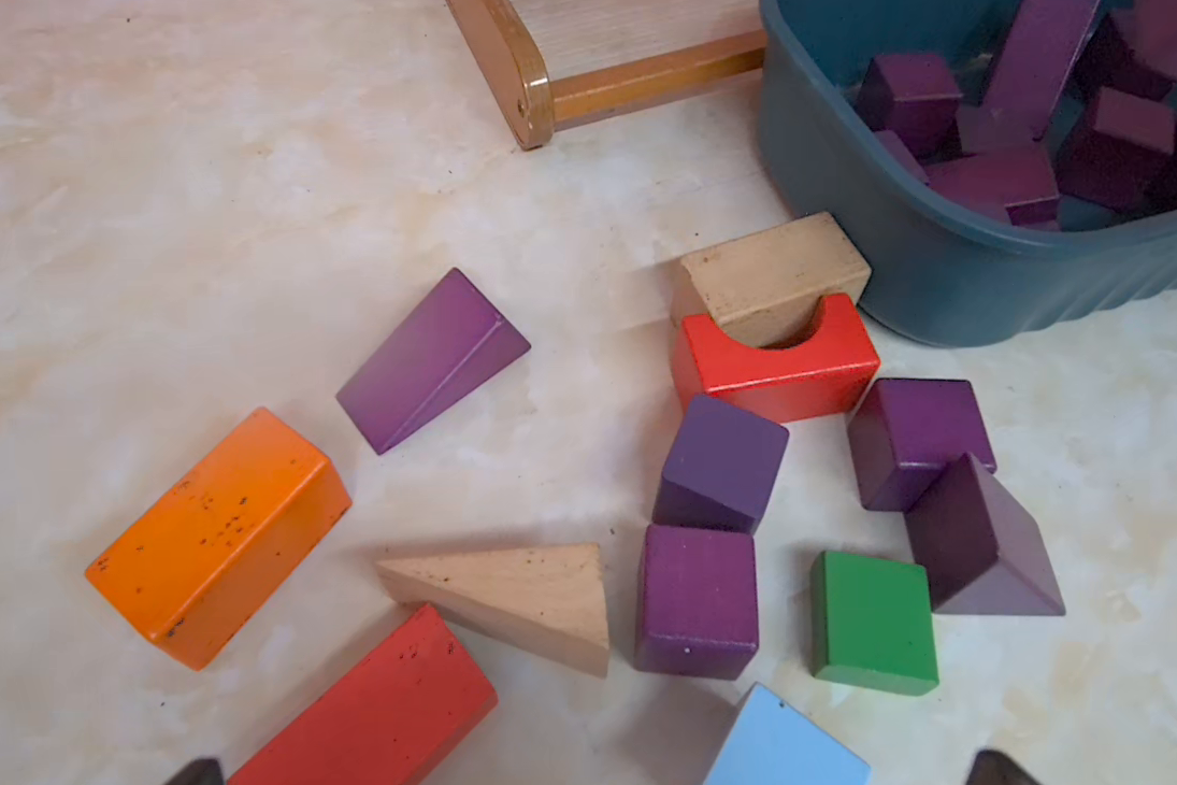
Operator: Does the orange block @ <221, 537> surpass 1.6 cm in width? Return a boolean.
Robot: True
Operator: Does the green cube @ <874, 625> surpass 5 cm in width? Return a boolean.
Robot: False
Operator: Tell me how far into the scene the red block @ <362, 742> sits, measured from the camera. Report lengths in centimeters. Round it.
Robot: 18 cm
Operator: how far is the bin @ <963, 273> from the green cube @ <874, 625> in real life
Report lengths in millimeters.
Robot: 103 mm
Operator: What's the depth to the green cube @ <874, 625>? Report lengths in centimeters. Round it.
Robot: 20 cm
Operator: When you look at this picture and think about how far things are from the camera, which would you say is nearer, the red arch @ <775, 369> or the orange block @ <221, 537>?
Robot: The orange block
